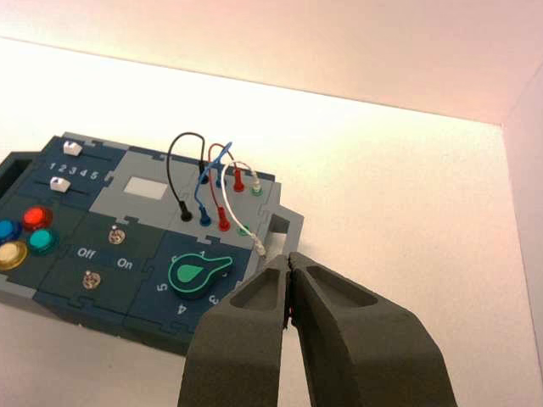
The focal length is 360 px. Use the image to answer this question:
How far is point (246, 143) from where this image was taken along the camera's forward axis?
596 mm

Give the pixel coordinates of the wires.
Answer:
[238,181]

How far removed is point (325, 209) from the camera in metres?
0.526

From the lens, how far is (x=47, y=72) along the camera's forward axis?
0.697 metres

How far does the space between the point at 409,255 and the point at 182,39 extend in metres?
0.538

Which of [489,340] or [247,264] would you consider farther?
[489,340]

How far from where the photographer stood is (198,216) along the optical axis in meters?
0.412

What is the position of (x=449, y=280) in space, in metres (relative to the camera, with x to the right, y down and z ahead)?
(0.229, 0.099, 0.465)

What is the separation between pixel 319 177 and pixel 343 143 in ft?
0.283

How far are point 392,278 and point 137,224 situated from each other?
321 mm

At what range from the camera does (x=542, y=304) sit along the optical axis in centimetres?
43.0

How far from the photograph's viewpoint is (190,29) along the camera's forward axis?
25.14 inches

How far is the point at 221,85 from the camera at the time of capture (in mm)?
683

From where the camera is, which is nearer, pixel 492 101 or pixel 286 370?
pixel 286 370

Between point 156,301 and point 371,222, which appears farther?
point 371,222

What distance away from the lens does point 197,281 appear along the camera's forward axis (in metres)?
0.352

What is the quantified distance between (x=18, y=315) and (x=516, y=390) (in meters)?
0.579

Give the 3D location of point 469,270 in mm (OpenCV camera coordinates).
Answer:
(260, 88, 473)
